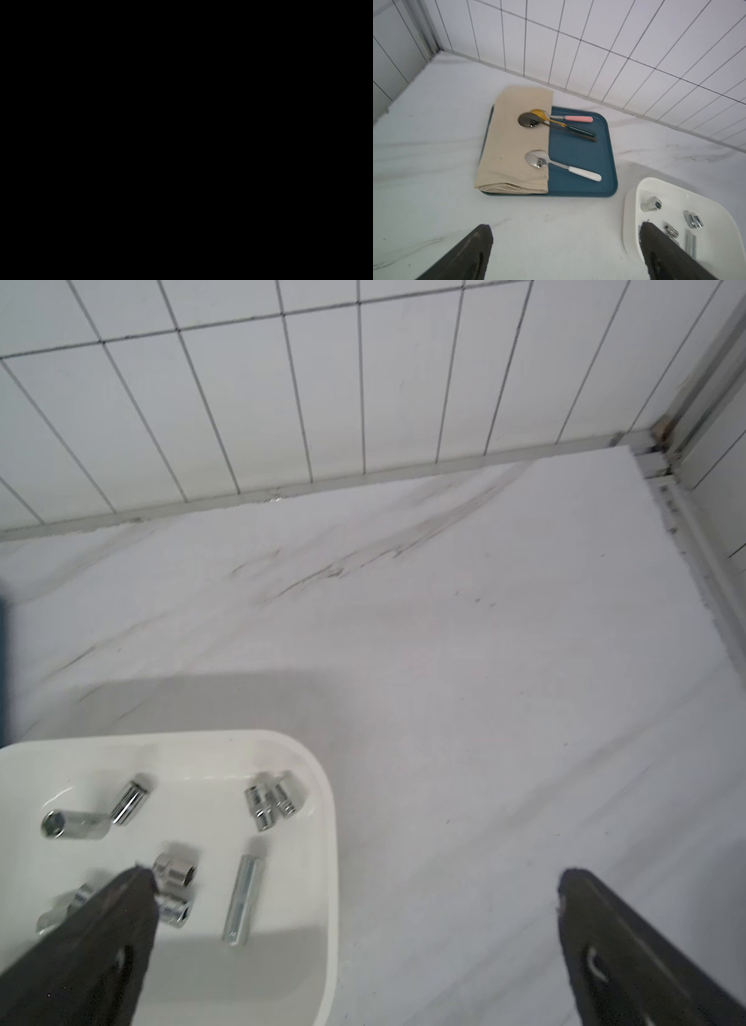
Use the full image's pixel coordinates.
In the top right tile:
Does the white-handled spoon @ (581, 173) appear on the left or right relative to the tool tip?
Right.
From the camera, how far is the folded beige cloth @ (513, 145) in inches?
Around 13.7 inches.
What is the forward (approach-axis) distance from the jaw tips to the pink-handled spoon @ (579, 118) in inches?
Around 13.6 inches.
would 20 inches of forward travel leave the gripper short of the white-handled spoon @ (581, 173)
No.
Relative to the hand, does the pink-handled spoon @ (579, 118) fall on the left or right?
Right.
